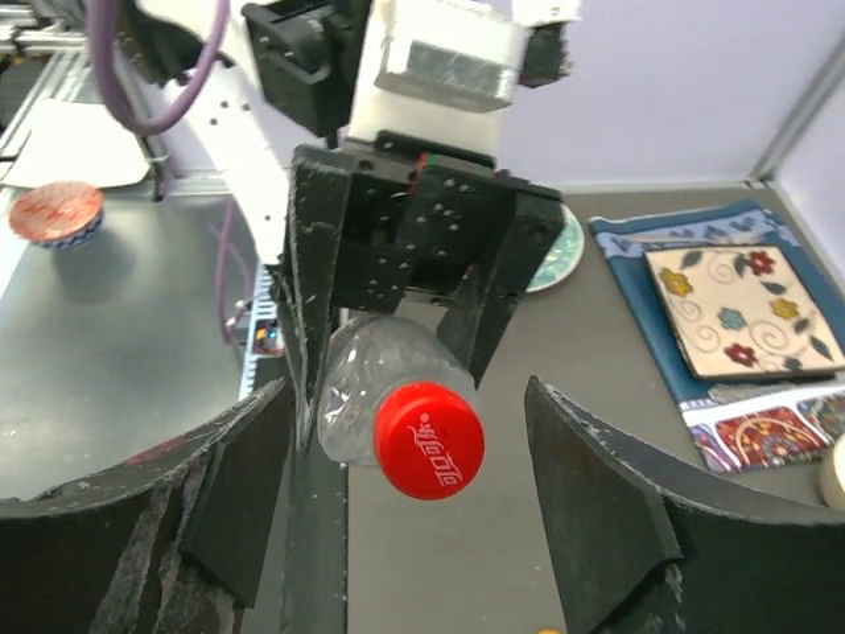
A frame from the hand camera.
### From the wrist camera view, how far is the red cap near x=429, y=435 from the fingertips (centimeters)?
1.8

